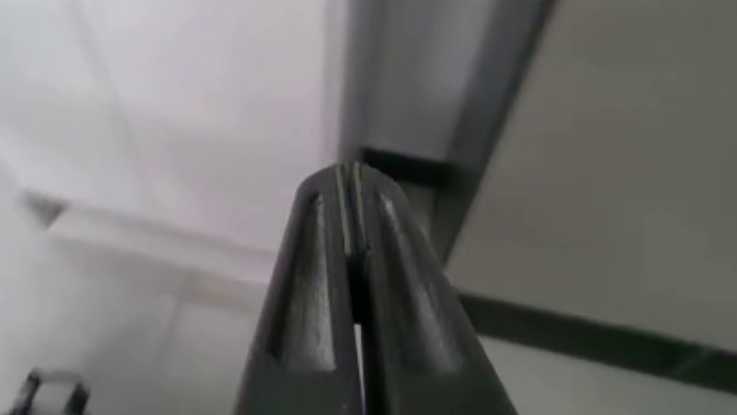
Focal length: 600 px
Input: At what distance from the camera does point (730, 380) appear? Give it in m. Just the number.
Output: 1.116
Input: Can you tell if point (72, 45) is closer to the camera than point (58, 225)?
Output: Yes.
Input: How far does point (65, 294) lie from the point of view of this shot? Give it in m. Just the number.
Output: 1.070
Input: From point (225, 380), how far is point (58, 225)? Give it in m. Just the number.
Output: 0.444
